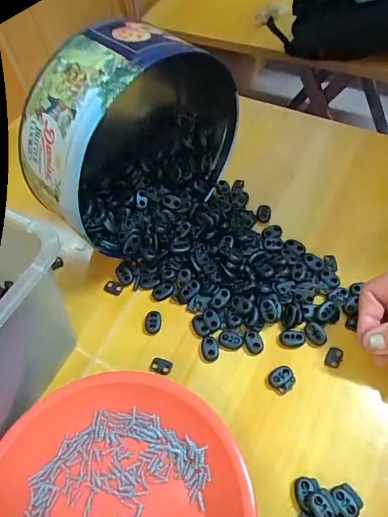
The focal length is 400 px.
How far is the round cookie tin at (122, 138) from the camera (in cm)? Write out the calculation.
Endpoints: (123, 20), (123, 257)
Physical size ≈ 21.0 cm
Size in the image = 257 - 20 = 237 px
Distance from the camera = focal length * physical size / size in the image = 400 * 21.0 / 237 = 35.4 cm
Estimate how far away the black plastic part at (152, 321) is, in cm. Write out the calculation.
Endpoints: (152, 310), (152, 335)
Physical size ≈ 2.3 cm
Size in the image = 335 - 310 = 25 px
Distance from the camera = focal length * physical size / size in the image = 400 * 2.3 / 25 = 36.8 cm
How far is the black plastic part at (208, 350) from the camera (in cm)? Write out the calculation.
Endpoints: (210, 336), (210, 362)
Physical size ≈ 2.3 cm
Size in the image = 362 - 336 = 26 px
Distance from the camera = focal length * physical size / size in the image = 400 * 2.3 / 26 = 35.4 cm
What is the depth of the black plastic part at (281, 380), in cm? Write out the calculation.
Endpoints: (270, 387), (293, 372)
Physical size ≈ 2.3 cm
Size in the image = sqrt((293 - 270)^2 + (387 - 372)^2) = 27 px
Distance from the camera = focal length * physical size / size in the image = 400 * 2.3 / 27 = 34.1 cm
